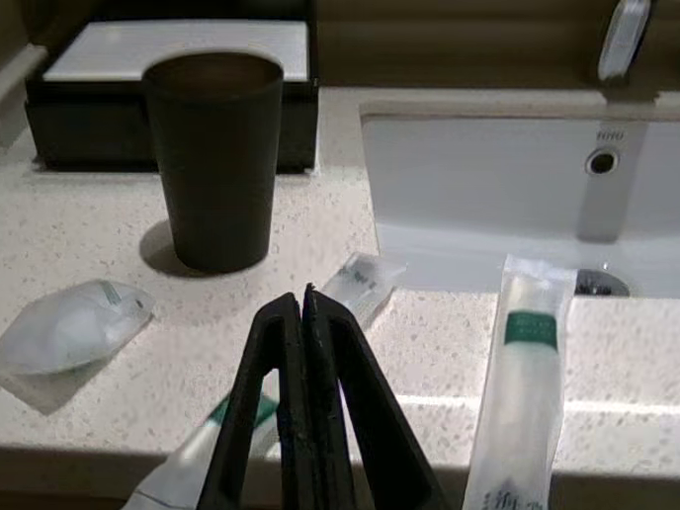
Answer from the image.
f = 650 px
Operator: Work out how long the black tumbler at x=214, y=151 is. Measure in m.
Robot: Approx. 0.125 metres.
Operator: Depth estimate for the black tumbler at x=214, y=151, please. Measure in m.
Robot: Approx. 0.332 metres.
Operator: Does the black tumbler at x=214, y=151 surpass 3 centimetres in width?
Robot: Yes.
